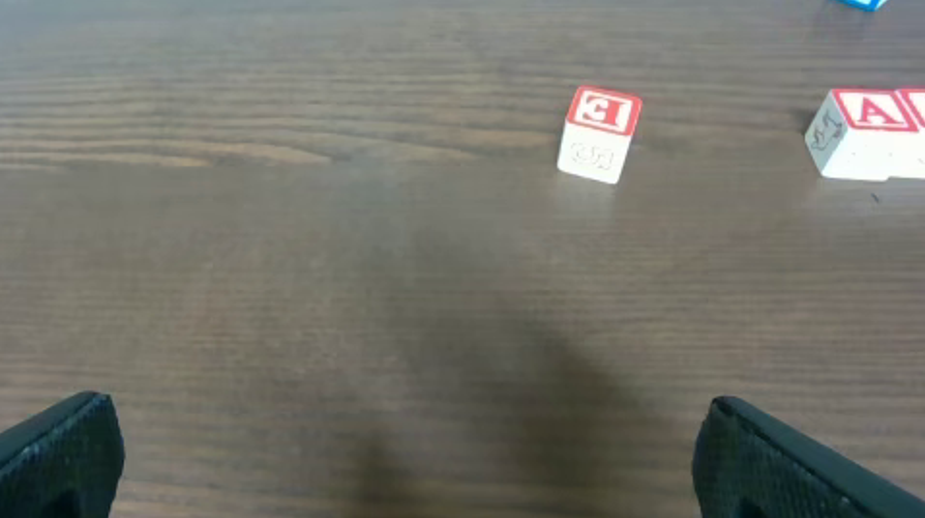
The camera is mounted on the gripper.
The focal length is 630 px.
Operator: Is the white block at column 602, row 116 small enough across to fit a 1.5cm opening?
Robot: no
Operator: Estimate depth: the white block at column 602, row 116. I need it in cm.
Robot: Around 29cm.
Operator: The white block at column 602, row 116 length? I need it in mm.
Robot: Around 40mm long.
